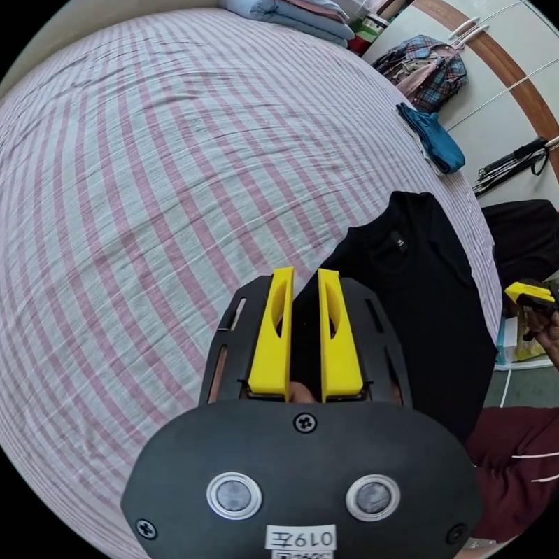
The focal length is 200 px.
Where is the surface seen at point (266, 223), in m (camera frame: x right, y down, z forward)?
(-0.016, -0.070, 0.241)

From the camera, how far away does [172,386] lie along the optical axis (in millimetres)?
178

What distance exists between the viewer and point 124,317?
0.565 feet

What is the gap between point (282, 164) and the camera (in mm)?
262

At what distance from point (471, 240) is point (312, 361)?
0.766m

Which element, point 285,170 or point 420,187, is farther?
point 420,187

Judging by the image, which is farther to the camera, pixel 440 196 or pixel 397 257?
pixel 440 196

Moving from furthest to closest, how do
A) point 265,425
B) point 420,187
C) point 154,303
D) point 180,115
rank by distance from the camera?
1. point 420,187
2. point 180,115
3. point 154,303
4. point 265,425

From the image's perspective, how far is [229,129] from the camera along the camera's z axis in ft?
0.798

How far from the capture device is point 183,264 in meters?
0.205

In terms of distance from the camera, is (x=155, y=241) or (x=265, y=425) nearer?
(x=265, y=425)

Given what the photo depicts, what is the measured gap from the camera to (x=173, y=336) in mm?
190

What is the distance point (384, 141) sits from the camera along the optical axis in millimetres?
396

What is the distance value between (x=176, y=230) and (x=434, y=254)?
1.663ft

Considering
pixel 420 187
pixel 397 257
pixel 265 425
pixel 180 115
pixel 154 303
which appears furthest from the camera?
pixel 420 187

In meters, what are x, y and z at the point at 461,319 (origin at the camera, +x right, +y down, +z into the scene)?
(0.470, 0.113, 0.370)

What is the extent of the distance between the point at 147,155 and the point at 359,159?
37.5 cm

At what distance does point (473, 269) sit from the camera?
0.461 meters

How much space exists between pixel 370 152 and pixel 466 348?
57.2 centimetres

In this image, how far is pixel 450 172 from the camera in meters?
0.456

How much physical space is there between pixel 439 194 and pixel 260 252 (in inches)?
24.83

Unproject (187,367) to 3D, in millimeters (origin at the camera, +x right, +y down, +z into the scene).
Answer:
(-100, 94, 188)

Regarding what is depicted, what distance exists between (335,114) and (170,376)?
561 mm
